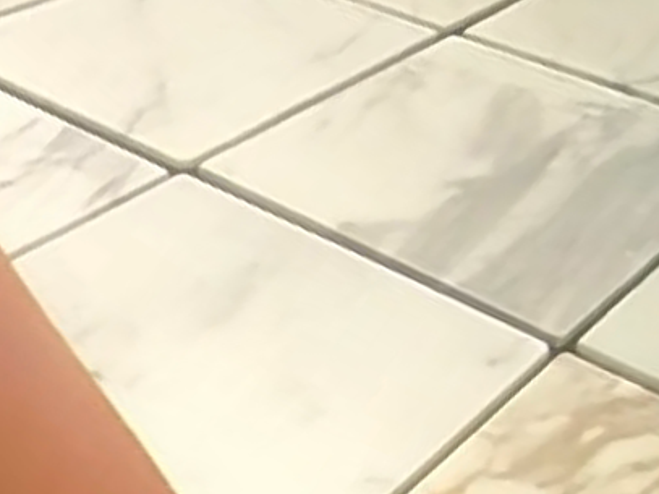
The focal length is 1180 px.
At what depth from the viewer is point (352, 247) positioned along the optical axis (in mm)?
748

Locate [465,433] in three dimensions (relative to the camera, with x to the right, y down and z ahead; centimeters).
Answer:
(6.9, 9.5, 59.8)

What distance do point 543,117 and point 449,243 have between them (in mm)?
197

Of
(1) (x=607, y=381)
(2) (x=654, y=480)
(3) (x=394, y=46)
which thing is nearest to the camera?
(2) (x=654, y=480)

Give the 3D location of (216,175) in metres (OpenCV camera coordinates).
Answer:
(-0.077, -0.048, 0.816)

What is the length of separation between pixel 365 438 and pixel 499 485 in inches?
2.79

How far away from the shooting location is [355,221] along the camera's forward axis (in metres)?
0.764

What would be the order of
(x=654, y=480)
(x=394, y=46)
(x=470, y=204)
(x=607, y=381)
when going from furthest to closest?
(x=394, y=46), (x=470, y=204), (x=607, y=381), (x=654, y=480)

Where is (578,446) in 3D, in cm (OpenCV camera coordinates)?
(12.8, 10.3, 59.9)

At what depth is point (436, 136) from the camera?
867mm

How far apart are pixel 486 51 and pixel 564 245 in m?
0.284

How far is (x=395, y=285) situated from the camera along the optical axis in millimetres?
718

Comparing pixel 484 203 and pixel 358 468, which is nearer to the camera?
pixel 358 468

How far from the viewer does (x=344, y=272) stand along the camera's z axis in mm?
728

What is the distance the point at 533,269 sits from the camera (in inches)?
28.20

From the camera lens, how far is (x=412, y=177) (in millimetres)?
811

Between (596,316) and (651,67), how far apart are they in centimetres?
34.1

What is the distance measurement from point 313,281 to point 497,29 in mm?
378

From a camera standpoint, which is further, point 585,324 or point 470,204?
point 470,204

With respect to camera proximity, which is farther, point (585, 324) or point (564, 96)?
point (564, 96)

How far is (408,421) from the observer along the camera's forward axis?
59.5cm

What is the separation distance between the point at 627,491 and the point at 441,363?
126 mm

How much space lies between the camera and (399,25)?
1011 millimetres
